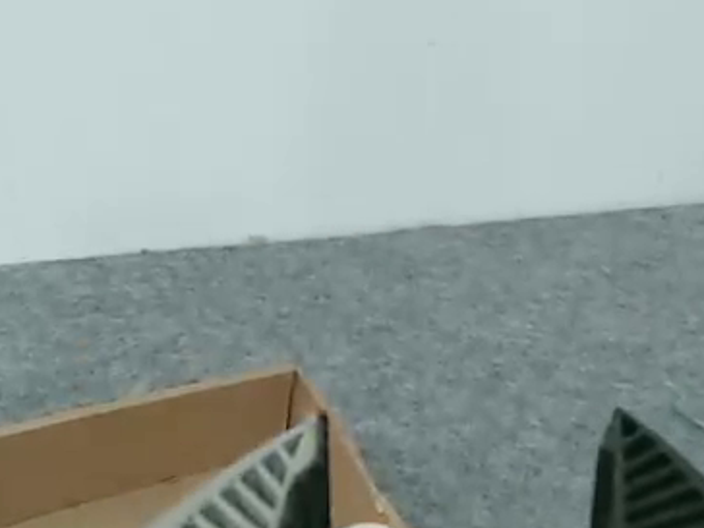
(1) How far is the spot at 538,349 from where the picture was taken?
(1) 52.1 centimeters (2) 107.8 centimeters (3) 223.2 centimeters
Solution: (1) 52.1 centimeters
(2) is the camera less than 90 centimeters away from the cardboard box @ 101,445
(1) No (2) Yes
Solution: (2) Yes
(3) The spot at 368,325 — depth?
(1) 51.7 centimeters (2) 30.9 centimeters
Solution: (1) 51.7 centimeters
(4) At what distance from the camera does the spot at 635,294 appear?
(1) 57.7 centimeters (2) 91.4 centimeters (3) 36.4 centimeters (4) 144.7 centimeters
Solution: (1) 57.7 centimeters
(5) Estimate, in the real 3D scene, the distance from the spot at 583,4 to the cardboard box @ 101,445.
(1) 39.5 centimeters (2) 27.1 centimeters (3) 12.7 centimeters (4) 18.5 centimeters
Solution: (1) 39.5 centimeters
